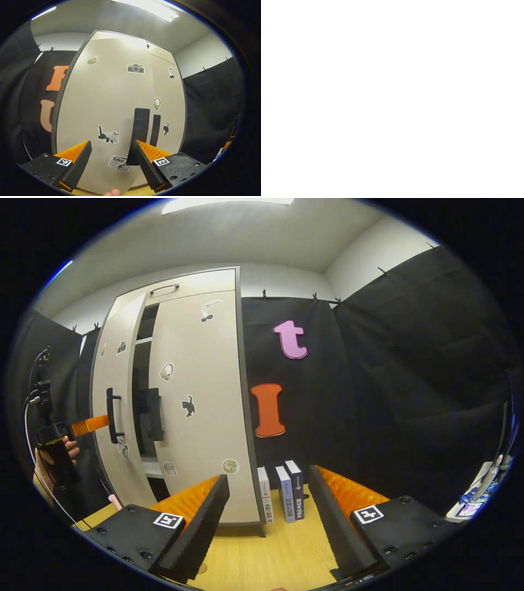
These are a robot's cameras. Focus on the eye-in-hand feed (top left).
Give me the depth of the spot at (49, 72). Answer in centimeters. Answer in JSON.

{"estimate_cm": 49.6}

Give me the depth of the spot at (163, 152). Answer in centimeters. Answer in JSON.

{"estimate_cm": 9.3}

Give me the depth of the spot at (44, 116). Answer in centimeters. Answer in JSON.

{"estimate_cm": 42.3}

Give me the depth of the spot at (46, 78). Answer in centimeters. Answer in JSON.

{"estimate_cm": 47.0}

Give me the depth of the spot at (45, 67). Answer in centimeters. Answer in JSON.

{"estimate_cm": 47.4}

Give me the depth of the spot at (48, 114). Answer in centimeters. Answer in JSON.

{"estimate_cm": 44.9}

